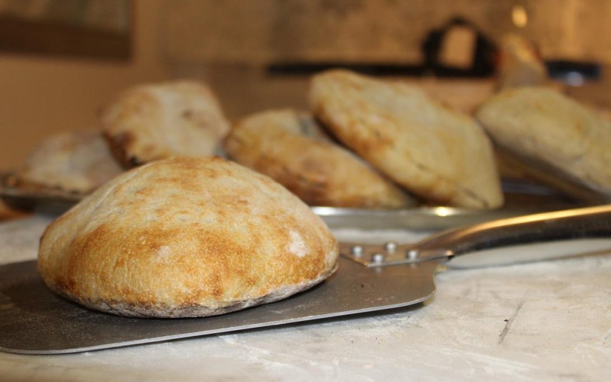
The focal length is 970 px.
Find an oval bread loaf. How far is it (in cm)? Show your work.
Position in the image: (187, 243)
Endpoints: (40, 250), (331, 236)
Size in the image = sqrt((331 - 40)^2 + (250 - 236)^2) = 291 px
Real size: about 17.0 cm
Distance = focal length * real size / size in the image = 970 * 17.0 / 291 = 56.7 cm
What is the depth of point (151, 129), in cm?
82.9
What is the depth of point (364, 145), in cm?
79.3
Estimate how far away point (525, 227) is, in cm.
68.0
